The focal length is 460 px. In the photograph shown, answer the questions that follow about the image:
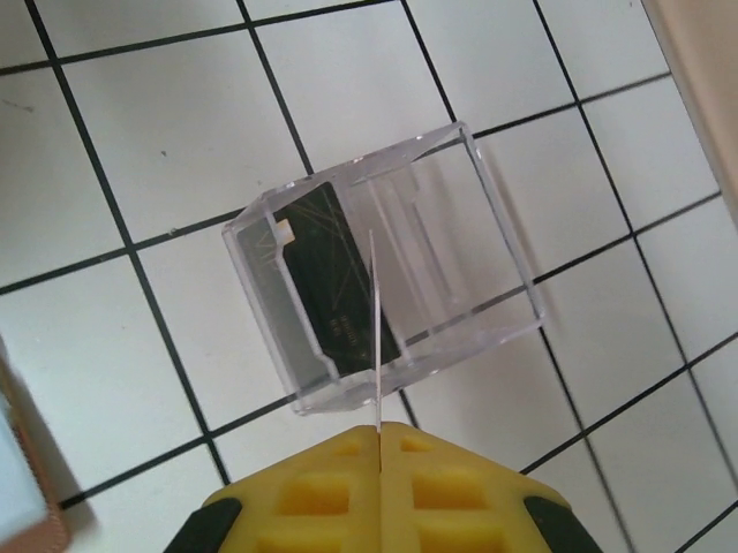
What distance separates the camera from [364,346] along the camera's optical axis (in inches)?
8.23

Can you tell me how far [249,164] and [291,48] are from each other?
74mm

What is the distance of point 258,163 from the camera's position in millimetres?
246

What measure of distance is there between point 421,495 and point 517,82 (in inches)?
11.85

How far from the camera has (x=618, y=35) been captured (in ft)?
1.10

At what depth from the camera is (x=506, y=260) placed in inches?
11.15

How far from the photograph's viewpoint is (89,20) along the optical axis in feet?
0.75

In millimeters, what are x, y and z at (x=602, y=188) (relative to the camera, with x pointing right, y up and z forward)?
(162, 64, 313)

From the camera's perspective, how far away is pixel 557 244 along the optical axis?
29.6cm

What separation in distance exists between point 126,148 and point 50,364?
0.11 metres

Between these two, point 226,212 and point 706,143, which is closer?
point 226,212

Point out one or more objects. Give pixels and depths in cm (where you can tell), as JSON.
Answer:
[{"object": "dark card", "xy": [334, 288], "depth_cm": 21.0}, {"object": "clear box", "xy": [496, 219]}, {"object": "pale card", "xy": [377, 338]}]

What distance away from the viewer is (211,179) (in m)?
0.24

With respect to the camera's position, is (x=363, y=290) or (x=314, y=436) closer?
(x=363, y=290)

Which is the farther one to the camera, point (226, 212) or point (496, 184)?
point (496, 184)

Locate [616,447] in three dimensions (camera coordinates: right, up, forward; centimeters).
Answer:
(15.9, -10.7, 29.0)

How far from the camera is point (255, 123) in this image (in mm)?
248

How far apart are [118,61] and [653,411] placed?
1.255ft
